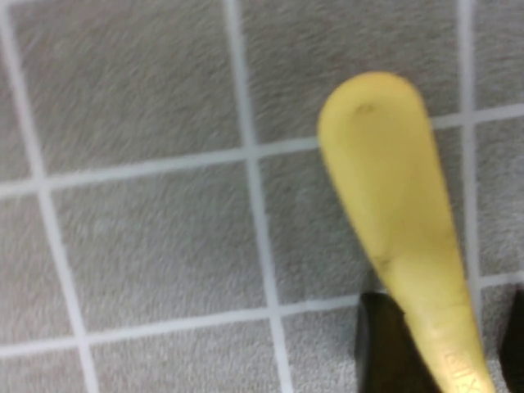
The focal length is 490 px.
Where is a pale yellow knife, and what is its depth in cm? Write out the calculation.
Position in the image: (397, 205)
Edge pixels: (364, 249), (454, 226)
Size in pixels = √((454 - 364)² + (249 - 226)²) = 93 px
True size ≈ 2.1 cm
Distance = focal length × true size / size in pixels = 490 × 2.1 / 93 = 11.1 cm
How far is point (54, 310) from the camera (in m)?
0.132
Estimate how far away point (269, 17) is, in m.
0.118
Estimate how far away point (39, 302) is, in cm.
13.1
